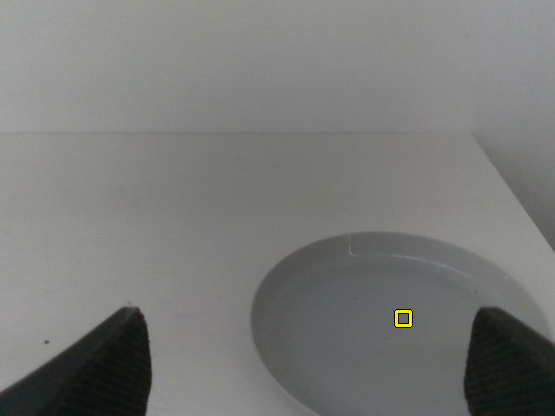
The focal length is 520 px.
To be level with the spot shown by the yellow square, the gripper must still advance 21 cm.
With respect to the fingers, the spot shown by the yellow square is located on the right.
